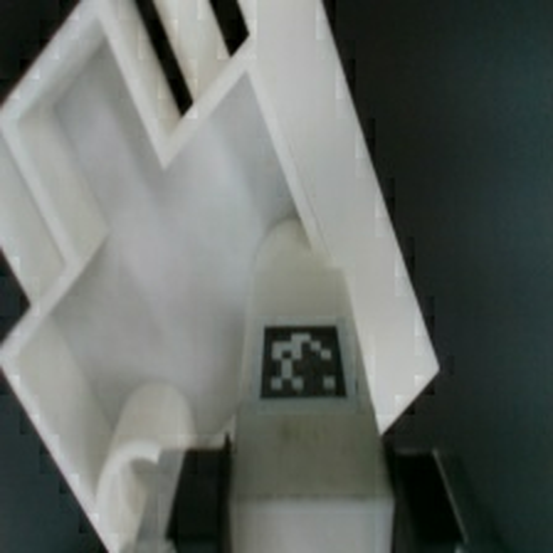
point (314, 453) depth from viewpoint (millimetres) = 70
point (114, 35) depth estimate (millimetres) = 115
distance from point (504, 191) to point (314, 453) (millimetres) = 133
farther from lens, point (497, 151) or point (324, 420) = point (497, 151)
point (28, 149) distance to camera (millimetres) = 120
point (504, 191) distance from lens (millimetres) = 163
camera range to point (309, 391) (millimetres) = 78
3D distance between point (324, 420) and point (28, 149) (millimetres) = 104
